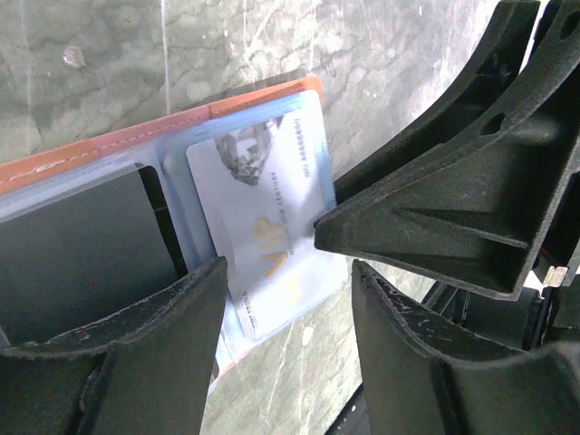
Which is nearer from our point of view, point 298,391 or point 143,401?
point 143,401

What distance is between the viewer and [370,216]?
0.15 meters

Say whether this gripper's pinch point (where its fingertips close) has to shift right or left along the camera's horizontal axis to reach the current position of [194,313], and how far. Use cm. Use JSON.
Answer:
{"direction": "left", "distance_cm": 2.5}

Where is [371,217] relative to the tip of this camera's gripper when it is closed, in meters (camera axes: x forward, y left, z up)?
(0.004, -0.033, 0.018)

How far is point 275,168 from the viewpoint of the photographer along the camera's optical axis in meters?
0.16

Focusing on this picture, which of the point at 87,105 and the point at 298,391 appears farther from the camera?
the point at 298,391

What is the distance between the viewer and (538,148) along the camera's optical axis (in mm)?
128

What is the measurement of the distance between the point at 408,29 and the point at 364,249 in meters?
0.16

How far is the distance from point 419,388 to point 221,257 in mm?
96

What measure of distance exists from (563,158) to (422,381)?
0.10 m

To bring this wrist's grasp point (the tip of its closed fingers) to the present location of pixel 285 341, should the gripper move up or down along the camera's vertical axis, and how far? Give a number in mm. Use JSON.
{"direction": "down", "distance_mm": 44}

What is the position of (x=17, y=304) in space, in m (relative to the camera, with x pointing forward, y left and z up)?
(0.107, 0.073, -0.023)

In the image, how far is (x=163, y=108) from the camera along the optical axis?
0.13 meters

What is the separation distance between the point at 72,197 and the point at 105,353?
6.7 centimetres

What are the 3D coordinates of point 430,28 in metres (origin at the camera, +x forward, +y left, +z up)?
(0.269, -0.099, 0.132)

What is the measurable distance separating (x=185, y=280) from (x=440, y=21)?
0.879ft

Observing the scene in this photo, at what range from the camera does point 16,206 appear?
0.343 feet

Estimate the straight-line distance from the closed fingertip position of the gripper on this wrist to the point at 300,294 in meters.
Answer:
0.04

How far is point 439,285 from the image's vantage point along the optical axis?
343 millimetres

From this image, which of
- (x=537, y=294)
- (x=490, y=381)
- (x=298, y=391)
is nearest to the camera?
(x=490, y=381)

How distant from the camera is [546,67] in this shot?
11.4 cm

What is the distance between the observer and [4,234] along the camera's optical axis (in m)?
0.10

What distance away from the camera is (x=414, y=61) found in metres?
0.26

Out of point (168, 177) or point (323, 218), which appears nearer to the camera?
point (168, 177)

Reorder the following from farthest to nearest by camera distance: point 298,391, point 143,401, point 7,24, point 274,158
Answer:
point 298,391 > point 274,158 > point 7,24 > point 143,401

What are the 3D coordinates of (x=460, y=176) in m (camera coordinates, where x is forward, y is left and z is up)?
(0.139, -0.062, 0.015)
